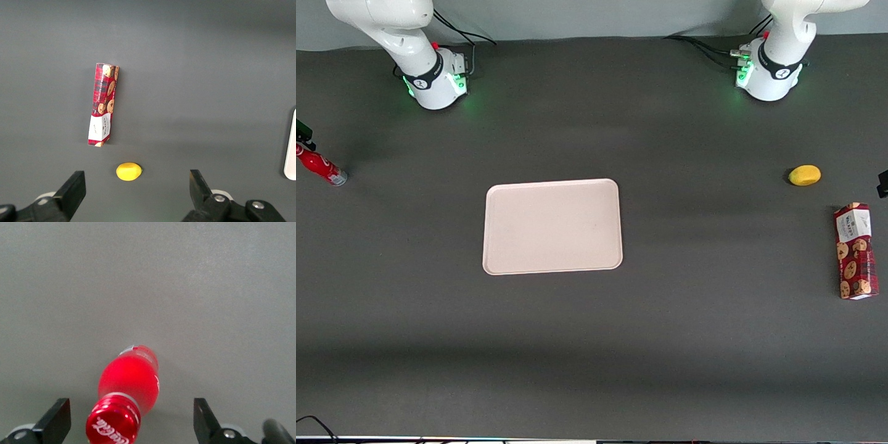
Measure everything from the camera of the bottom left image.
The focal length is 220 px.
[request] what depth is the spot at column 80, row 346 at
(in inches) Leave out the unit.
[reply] 11.8
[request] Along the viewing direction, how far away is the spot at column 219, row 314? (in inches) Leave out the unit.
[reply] 11.7
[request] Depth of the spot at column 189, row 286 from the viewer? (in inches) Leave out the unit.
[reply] 11.6
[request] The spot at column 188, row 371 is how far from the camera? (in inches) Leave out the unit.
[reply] 11.8
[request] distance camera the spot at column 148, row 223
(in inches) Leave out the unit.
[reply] 11.5
